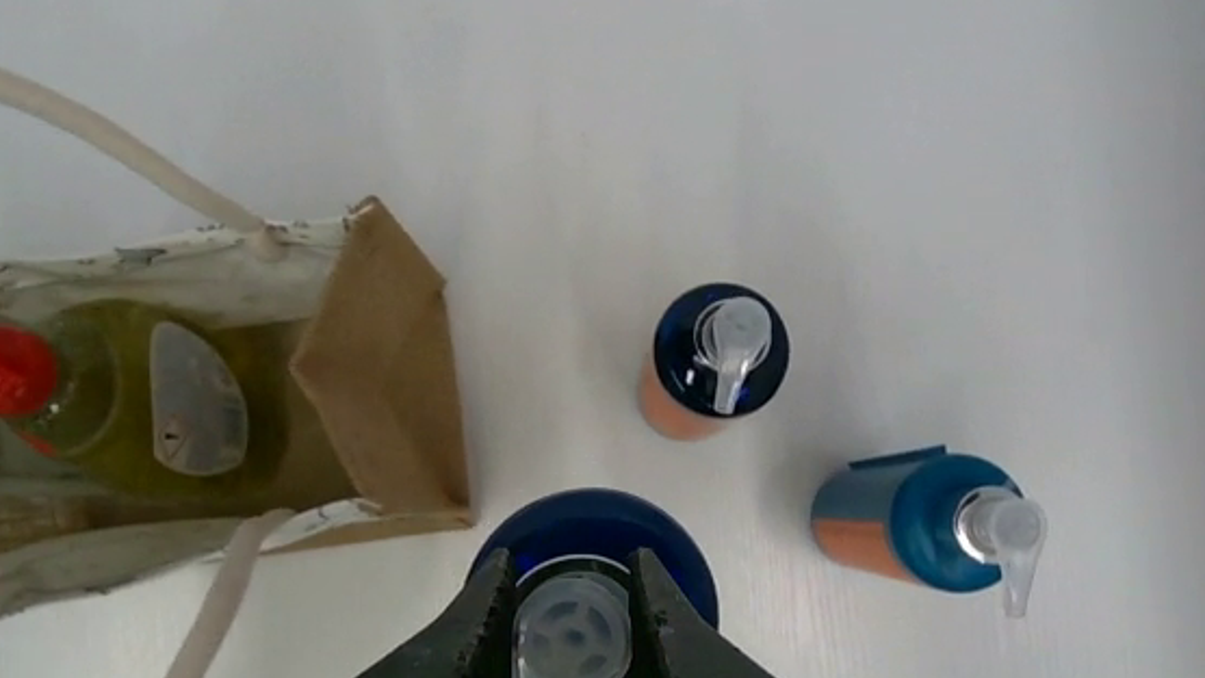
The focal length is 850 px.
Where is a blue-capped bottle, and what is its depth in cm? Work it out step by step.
Location: (933, 516)
Edges: (911, 582), (950, 454)
Size in pixels = sqrt((950 - 911)^2 + (582 - 454)^2) = 134 px
True size: about 5.4 cm
Distance = focal length * true size / size in pixels = 850 * 5.4 / 134 = 34.3 cm
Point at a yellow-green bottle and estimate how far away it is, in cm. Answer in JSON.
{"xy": [163, 406], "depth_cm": 35.5}
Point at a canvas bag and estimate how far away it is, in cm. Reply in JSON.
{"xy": [22, 546], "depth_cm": 38.3}
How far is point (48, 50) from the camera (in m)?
0.492
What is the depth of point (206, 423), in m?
0.392
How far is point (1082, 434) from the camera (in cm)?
47.6
